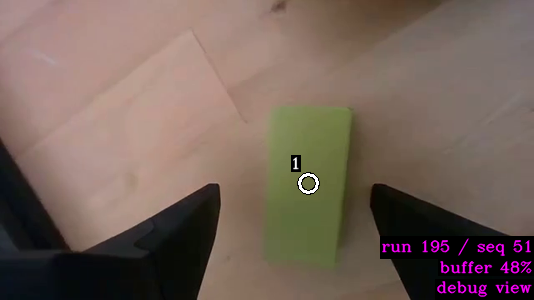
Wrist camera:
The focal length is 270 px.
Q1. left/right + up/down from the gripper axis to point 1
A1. Right: 0.5 cm / up: 0.9 cm

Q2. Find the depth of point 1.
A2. 10.2 cm

